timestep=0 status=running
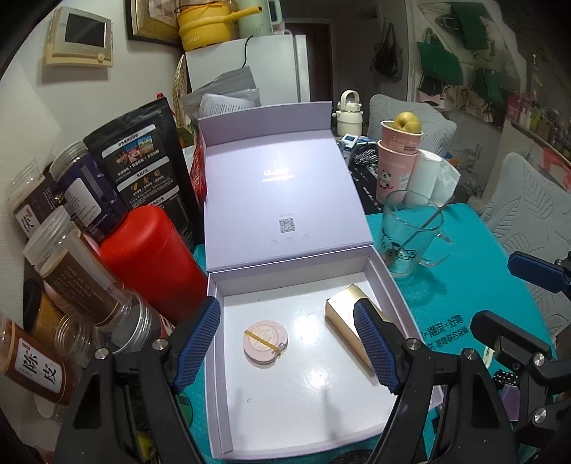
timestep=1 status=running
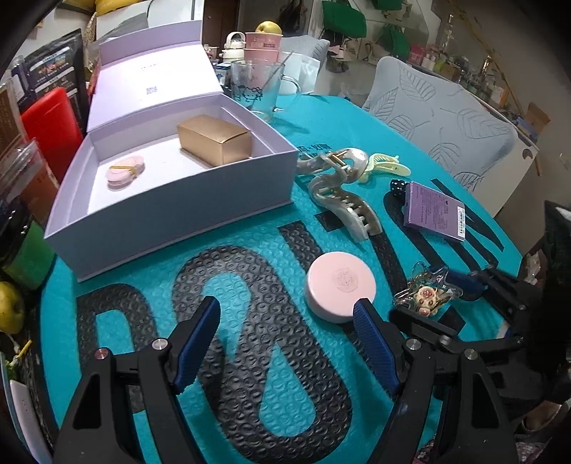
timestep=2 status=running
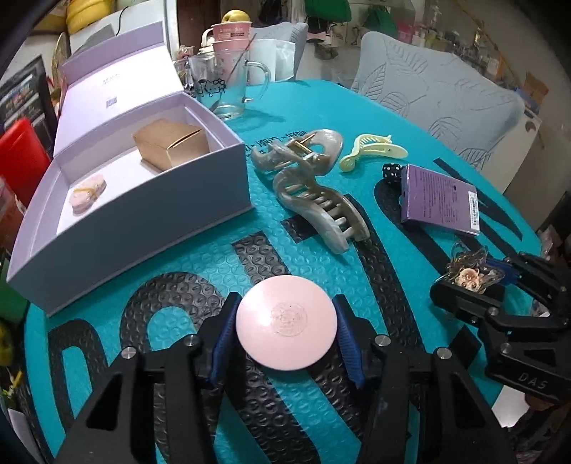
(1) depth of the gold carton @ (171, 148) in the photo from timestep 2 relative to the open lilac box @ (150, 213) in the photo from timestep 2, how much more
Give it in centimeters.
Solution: 4.1 centimetres
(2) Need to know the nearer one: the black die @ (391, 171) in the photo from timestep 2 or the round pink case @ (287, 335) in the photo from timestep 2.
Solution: The round pink case
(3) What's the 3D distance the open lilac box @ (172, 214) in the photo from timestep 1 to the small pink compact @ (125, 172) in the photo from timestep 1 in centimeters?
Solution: 13.0 centimetres
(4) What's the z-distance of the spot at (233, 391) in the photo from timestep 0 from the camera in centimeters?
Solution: 20.3 centimetres
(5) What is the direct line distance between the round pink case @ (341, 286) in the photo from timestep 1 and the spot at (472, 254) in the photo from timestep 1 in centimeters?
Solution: 21.1 centimetres
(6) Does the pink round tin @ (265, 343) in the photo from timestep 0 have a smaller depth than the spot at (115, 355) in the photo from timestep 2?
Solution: No
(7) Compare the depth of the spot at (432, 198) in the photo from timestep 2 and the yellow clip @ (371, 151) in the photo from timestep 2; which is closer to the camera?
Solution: The spot at (432, 198) in the photo from timestep 2
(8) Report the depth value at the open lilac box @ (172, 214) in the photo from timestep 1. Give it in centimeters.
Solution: 14.6 centimetres
